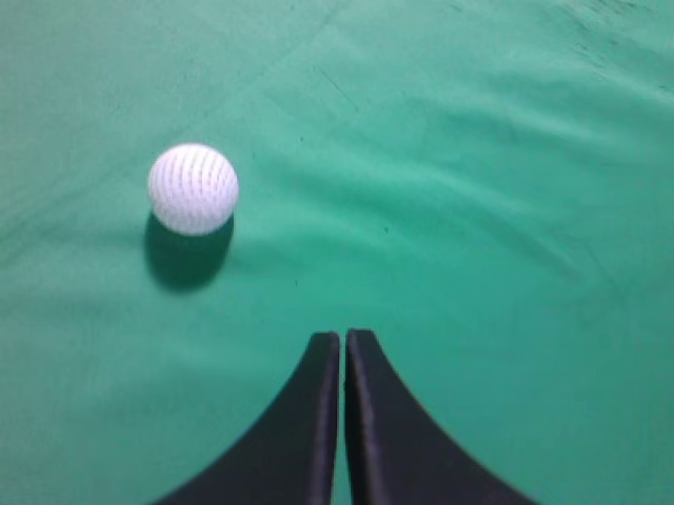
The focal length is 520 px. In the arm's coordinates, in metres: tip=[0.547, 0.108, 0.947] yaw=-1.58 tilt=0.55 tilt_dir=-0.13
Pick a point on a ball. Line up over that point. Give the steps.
Ball: pixel (193, 181)
Spot straight below the gripper: (322, 346)
Offset right in the image ≈ -0.059 m
Offset up in the image ≈ 0.071 m
Image right, in the arm's axes = (cos(yaw), sin(yaw)) = (cos(-1.58), sin(-1.58)) = (-0.009, -1.000)
Image up, in the arm's axes = (-sin(yaw), cos(yaw)) = (1.000, -0.009)
Move = offset right × image right + offset up × image up = -0.059 × (-0.009, -1.000) + 0.071 × (1.000, -0.009) = (0.072, 0.058) m
Target = tip + move = (0.547, 0.108) + (0.072, 0.058) = (0.619, 0.166) m
Length of the move = √(0.072² + 0.058²) = 0.092 m
Already lined up (within 0.02 m)? 0.092 ≥ 0.02, so no
